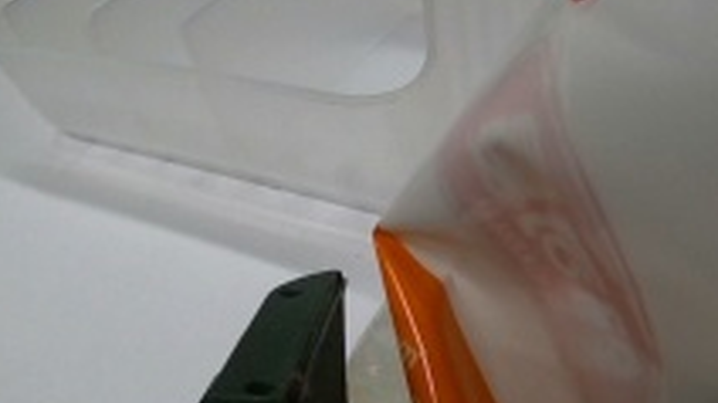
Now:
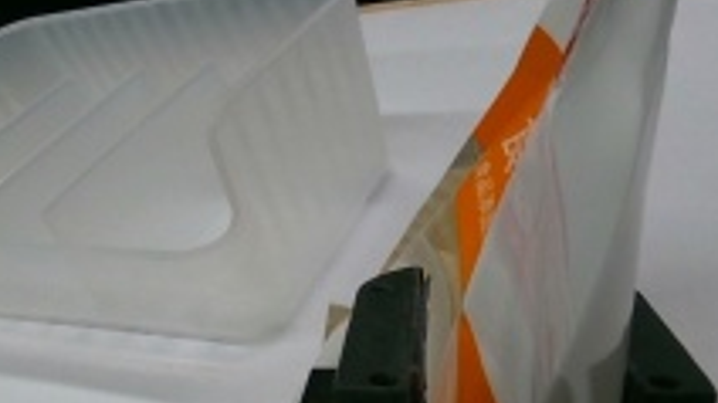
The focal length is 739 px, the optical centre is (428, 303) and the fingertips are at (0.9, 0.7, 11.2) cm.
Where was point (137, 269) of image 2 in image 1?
[290, 111]
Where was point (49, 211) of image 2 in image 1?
[188, 25]
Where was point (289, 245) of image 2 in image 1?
[477, 111]
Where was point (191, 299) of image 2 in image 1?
[347, 156]
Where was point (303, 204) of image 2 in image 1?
[500, 60]
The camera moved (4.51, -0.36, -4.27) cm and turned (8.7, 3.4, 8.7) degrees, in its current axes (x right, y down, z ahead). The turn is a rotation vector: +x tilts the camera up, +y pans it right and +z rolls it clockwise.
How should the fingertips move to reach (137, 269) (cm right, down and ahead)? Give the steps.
In image 1: (290, 111)
Lens distortion: small
Without the rotation = (290, 111) rotated by (-8.7, -3.4, -8.7) degrees = (229, 251)
Parallax in x = 229 - 137 = 92 px
Pixels from centre = 229 - 428 = -199 px
Depth = (focal length * move right - pixels from centre * move ahead) / parallax = (739 * 4.51 - (-199) * (-4.27)) / 92 = (3332.89 - 849.73) / 92 = 2483.16 / 92 = 27.0 cm
Right of the camera = (x - centre x) * depth / focal length = (137 - 428) * 27.0 / 739 = -10.6 cm
Down from the camera = (y - centre y) * depth / focal length = (269 - 303) * 27.0 / 739 = -1.2 cm
Offset = (right, down, depth) - fingertips = (-10.6, -1.2, 27.0) - (0.9, 0.7, 11.2) = (-11.5, -1.9, 15.8) cm
Would the fingertips close on that exact spot? no
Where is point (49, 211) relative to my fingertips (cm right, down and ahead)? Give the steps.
In image 1: (188, 25)
Lens distortion: small
Without the rotation = (188, 25) rotated by (-8.7, -3.4, -8.7) degrees = (119, 183)
Parallax in x = 119 - 49 = 70 px
Pixels from centre = 119 - 428 = -309 px
Depth = (focal length * move right - pixels from centre * move ahead) / parallax = (739 * 4.51 - (-309) * (-4.27)) / 70 = (3332.89 - 1319.43) / 70 = 2013.46 / 70 = 28.8 cm
Right of the camera ~ -15.0 cm
Down from the camera ~ -3.6 cm
Offset = (right, down, depth) - fingertips = (-15.0, -3.6, 28.8) - (0.9, 0.7, 11.2) = (-15.9, -4.3, 17.6) cm
Would the fingertips close on that exact spot? no
